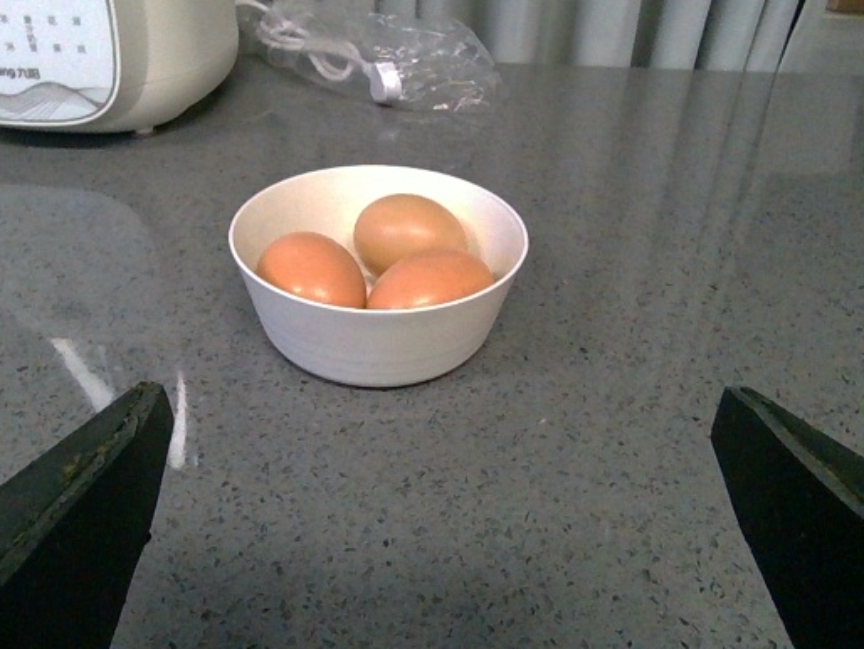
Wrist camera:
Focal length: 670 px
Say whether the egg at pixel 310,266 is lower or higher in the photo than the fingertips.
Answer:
higher
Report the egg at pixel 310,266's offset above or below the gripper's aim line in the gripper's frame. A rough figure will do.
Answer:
61 millimetres down
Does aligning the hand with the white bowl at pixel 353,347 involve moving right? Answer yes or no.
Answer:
no
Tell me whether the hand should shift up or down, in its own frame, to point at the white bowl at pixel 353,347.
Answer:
down
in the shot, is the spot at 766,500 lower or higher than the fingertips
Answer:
lower
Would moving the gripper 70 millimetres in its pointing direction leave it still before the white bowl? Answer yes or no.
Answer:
yes
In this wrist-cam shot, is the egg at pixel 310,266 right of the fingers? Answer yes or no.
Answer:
no
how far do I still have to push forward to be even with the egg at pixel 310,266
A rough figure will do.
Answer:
141 millimetres
